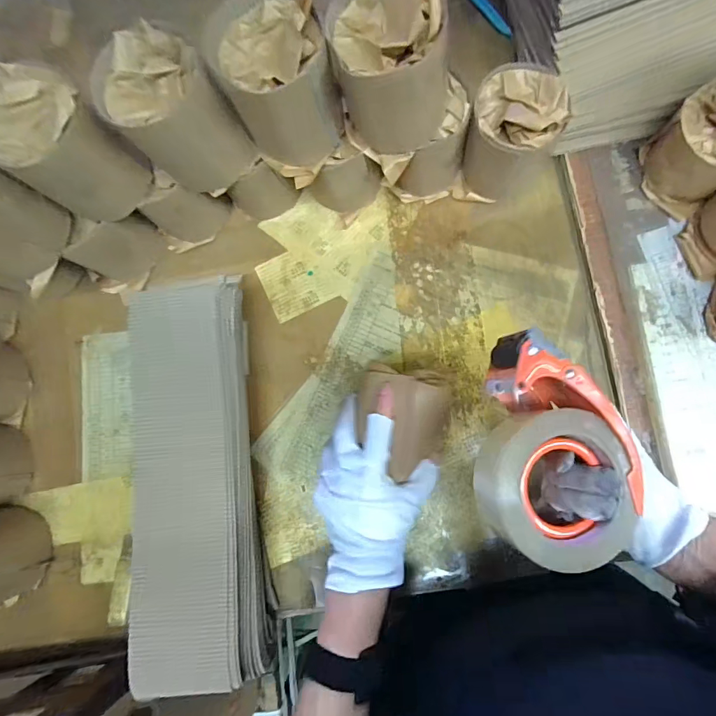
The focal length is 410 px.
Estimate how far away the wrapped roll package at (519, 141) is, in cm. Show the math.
Edges: (526, 63), (495, 202)
Physical size ≈ 15.8 cm
Size in pixels = √((526 - 495)² + (202 - 63)²) = 142 px
Distance = focal length · physical size / size in pixels = 410 · 15.8 / 142 = 45.6 cm
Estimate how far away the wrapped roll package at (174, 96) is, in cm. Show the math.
Edges: (106, 44), (246, 174)
Physical size ≈ 17.8 cm
Size in pixels = √((246 - 106)² + (174 - 44)²) = 191 px
Distance = focal length · physical size / size in pixels = 410 · 17.8 / 191 = 38.2 cm
